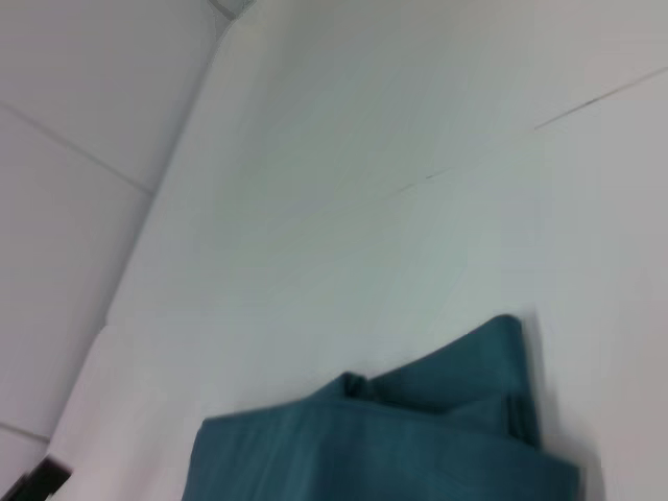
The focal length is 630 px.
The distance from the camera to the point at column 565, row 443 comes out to twenty-seven centimetres.
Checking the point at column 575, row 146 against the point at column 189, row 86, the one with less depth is the point at column 575, row 146.
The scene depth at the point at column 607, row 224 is thirty-one centimetres.
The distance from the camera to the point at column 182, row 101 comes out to one hundred five centimetres.
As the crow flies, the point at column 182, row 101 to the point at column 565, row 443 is ninety-two centimetres.
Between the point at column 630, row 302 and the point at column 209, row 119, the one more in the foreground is the point at column 630, row 302.
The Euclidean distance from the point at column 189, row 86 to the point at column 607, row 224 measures eighty-nine centimetres.
